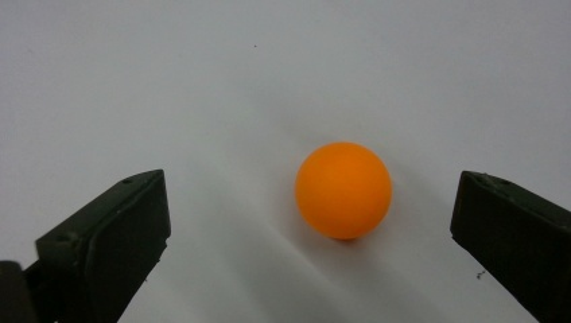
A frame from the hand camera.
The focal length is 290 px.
Question: depth of the spot at x=496, y=147
I need it in centimeters. Number only.
Answer: 16

Question: Let me know the depth of the spot at x=406, y=24. I need it in centimeters. Number only.
Answer: 19

Question: What's the distance to the spot at x=352, y=229 from the camera position, in centimeters? Number only.
Answer: 11

Question: Give me the depth of the spot at x=160, y=210. I need it in centimeters. Number only.
Answer: 8

Question: Ranking the spot at x=139, y=166 and the spot at x=150, y=181 by distance from the camera, which comes out farther?
Answer: spot at x=139, y=166

